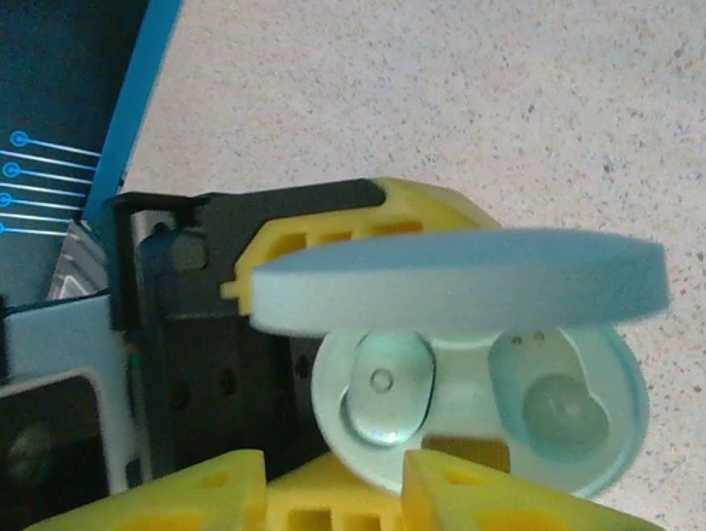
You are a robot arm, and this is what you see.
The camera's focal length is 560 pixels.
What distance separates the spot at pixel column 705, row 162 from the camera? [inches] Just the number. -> 12.6
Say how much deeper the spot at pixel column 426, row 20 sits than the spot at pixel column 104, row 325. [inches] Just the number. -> 11.1
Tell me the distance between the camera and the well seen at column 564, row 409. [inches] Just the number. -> 3.9
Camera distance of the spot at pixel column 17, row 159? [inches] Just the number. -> 23.7
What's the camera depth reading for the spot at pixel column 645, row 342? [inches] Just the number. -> 13.1
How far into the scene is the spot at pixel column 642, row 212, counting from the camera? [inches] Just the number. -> 13.2
